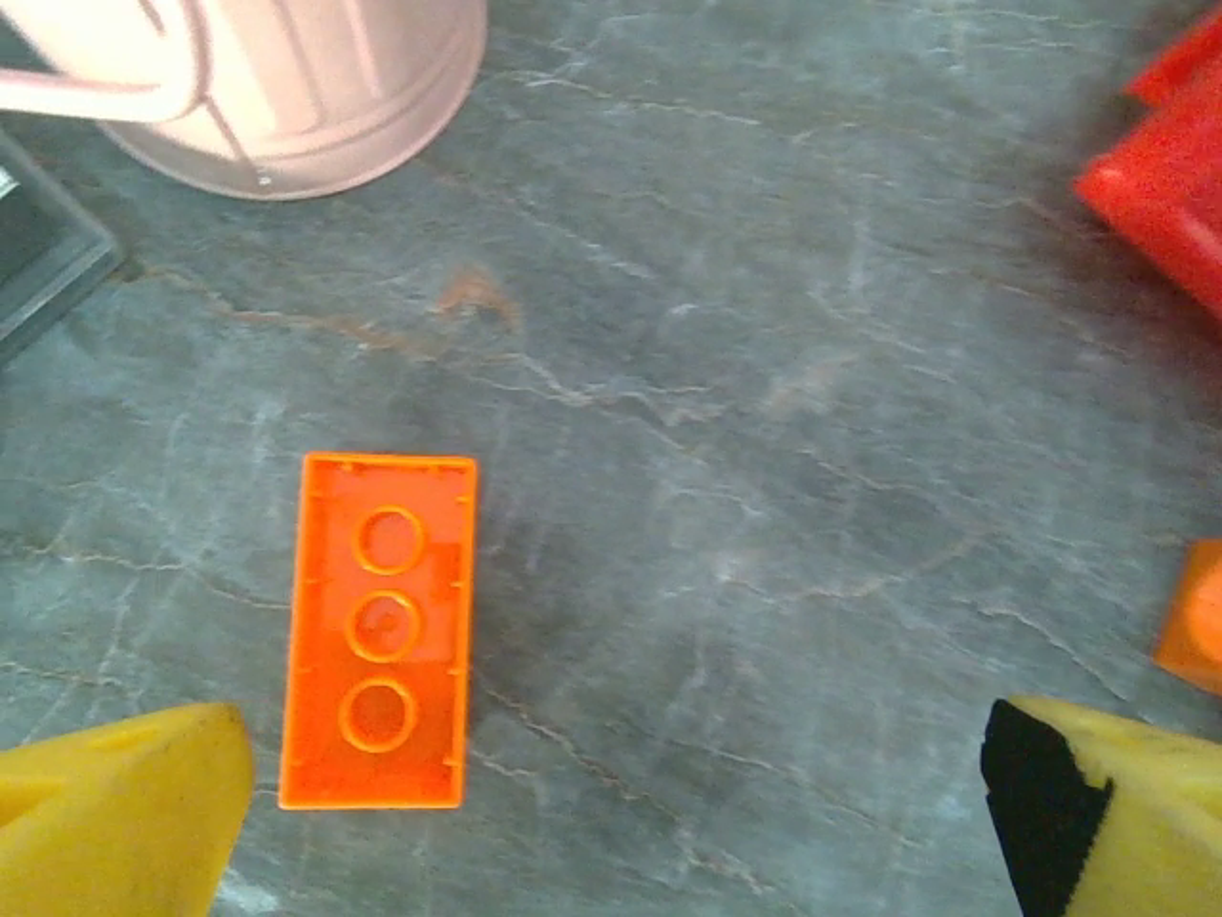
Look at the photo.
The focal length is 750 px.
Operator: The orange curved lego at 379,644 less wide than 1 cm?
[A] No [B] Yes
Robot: [A] No
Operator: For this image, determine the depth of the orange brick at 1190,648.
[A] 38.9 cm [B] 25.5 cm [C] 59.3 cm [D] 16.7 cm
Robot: [D] 16.7 cm
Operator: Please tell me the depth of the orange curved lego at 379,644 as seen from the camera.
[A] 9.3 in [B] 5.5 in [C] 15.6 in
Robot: [B] 5.5 in
